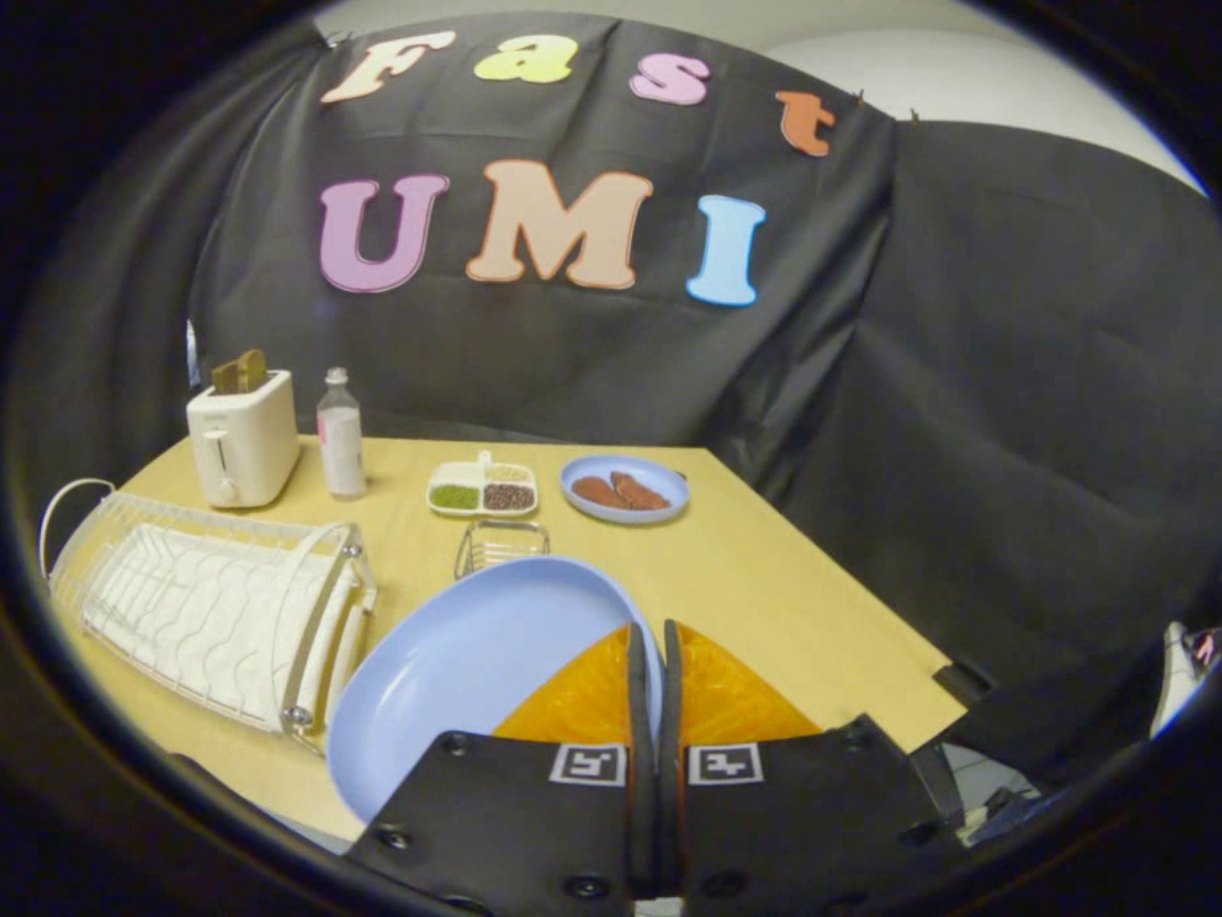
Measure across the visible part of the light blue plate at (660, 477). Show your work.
Physical span ≈ 19.7 cm
Edge pixels: (560, 483), (688, 496)
Span in pixels = sqrt((688 - 560)^2 + (496 - 483)^2) = 129 px
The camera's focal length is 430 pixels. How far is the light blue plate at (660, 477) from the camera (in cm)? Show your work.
Depth = focal length * physical span / span in pixels = 430 * 19.7 / 129 = 65.7 cm
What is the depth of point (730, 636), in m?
0.406
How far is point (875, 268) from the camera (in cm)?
97.5
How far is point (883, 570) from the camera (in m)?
0.922
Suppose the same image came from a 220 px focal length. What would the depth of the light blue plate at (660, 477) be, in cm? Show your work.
Depth = focal length * physical span / span in pixels = 220 * 19.7 / 129 = 33.6 cm
